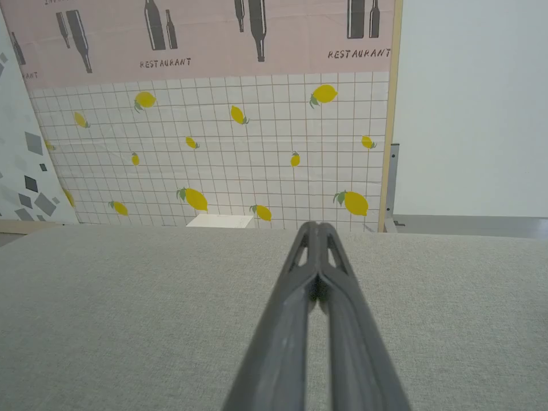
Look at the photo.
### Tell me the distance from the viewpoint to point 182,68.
91.3 centimeters

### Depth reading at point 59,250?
49.9 centimeters

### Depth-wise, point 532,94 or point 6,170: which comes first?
Point 532,94

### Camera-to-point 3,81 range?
109.2 centimeters

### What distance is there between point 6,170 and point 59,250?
112.8 centimeters

